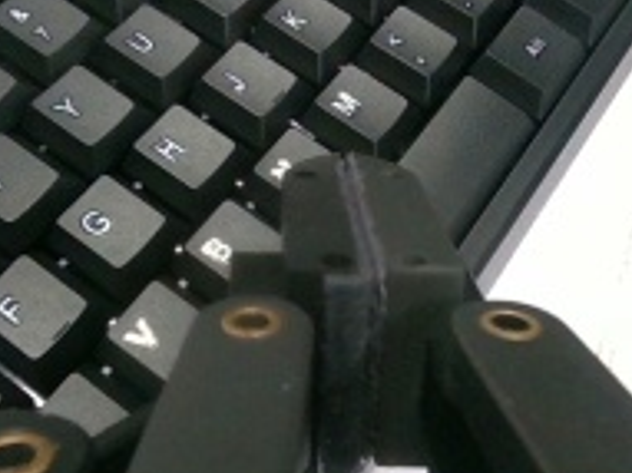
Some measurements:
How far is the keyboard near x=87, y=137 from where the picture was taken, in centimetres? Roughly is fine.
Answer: 12
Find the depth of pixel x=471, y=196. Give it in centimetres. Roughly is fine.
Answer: 13
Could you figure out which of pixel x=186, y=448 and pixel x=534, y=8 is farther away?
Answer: pixel x=534, y=8
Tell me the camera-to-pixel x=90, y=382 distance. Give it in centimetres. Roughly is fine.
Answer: 11
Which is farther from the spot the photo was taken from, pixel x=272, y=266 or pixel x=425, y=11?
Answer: pixel x=425, y=11
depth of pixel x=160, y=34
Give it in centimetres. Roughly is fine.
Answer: 14
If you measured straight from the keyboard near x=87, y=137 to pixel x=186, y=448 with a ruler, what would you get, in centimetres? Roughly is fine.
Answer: 8
